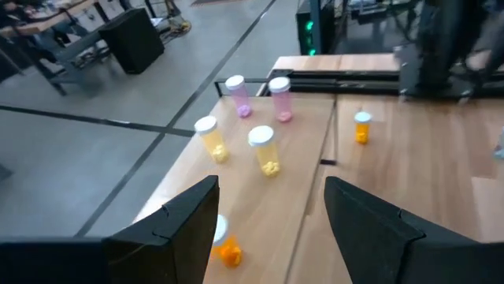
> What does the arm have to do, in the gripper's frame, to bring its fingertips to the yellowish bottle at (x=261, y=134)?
0.1 inches left; 1.1 inches down; 6.3 inches forward.
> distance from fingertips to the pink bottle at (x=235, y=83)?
10.9 inches.
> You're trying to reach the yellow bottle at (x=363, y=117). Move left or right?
Right.
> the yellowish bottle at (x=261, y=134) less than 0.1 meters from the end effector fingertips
No.
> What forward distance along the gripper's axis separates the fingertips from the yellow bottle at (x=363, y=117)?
13.6 inches.
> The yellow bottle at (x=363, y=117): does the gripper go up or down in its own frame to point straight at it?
Down.
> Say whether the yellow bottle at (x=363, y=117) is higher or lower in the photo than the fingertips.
Higher.
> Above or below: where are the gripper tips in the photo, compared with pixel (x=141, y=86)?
Below.
